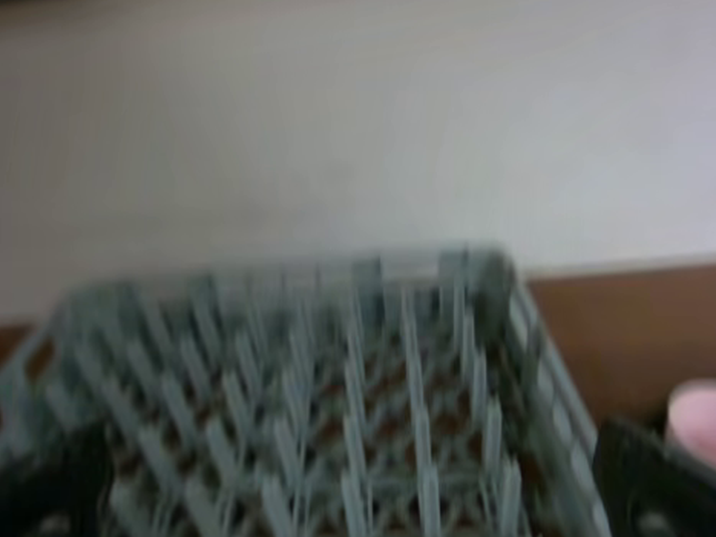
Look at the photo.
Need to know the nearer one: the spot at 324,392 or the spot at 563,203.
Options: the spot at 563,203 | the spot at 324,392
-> the spot at 324,392
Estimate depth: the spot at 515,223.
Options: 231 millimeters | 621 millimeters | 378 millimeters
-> 621 millimeters
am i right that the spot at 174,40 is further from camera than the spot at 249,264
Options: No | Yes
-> No
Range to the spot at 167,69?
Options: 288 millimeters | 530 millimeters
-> 530 millimeters
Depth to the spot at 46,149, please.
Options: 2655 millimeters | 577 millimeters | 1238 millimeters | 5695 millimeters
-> 577 millimeters
